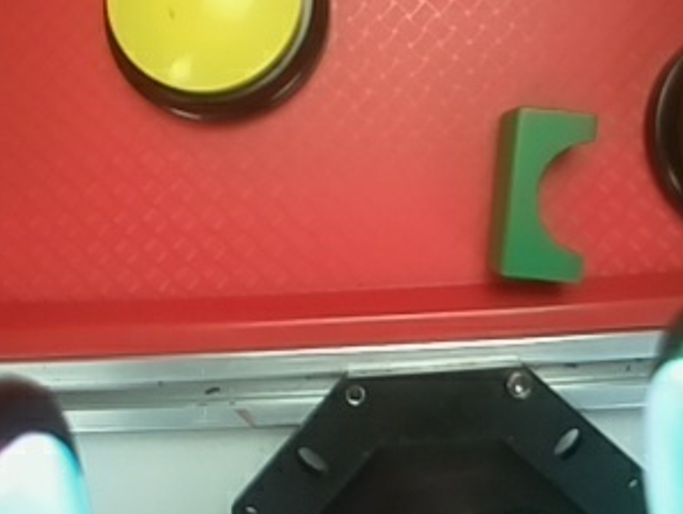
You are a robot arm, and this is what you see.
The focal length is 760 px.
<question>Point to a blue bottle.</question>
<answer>no blue bottle in view</answer>
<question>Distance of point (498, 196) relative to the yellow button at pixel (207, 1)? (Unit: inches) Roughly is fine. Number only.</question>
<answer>5</answer>
